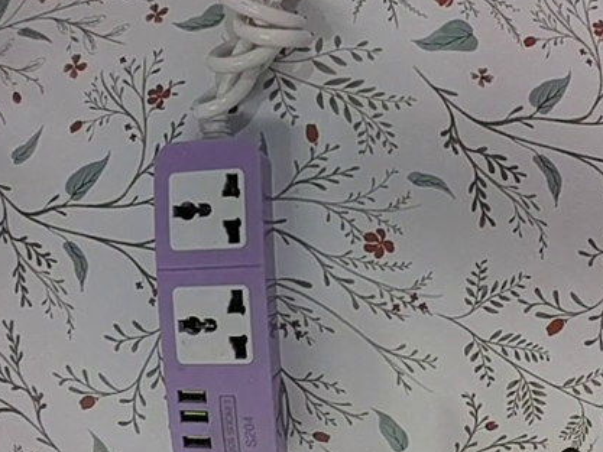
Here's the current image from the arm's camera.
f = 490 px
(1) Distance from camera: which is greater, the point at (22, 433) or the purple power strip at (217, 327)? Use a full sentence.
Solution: Of the point at (22, 433) and the purple power strip at (217, 327), the more remote from the camera is the point at (22, 433).
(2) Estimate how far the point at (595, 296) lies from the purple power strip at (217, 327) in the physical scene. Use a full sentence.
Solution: The distance from the purple power strip at (217, 327) to the point at (595, 296) is 190 mm.
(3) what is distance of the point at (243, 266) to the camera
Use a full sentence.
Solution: The z-distance from the camera to the point at (243, 266) is 206 mm.
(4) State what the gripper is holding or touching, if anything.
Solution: No gripper is visible in the photo, and nothing is seen being held.
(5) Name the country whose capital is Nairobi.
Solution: Kenya
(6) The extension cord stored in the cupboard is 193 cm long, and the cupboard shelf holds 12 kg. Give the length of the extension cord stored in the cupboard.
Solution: 193 cm
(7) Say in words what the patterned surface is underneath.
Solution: A purple power strip and its white cable
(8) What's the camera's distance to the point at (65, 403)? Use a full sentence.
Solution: From the look of it, the point at (65, 403) is 239 mm from the camera.
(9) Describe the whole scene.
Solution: An electrical device with sockets and USB ports lies on a pale surface printed with leafy branches and small red flowers. A coiled white cable comes out of its top end, and its bottom end runs out of the frame.
